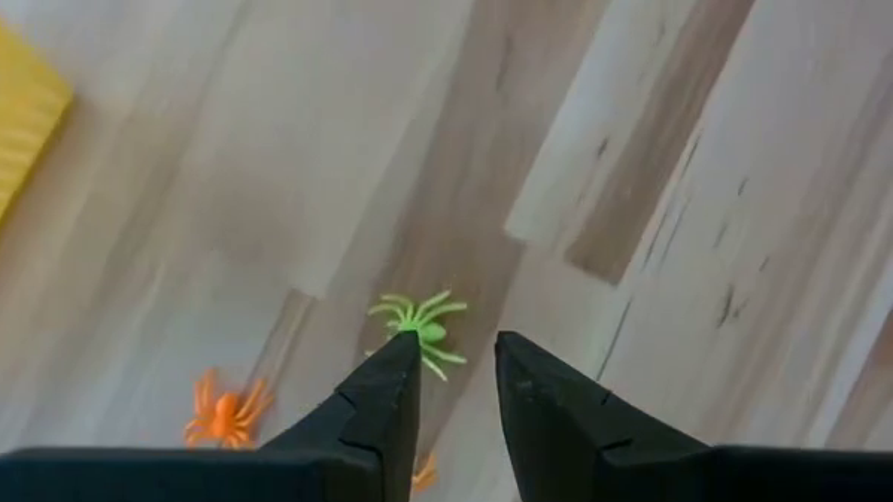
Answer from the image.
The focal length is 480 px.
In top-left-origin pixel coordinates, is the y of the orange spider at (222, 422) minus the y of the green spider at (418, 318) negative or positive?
positive
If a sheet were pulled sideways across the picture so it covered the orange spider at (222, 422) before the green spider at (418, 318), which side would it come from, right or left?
left
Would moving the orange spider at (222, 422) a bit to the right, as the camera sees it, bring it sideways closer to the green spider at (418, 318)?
yes
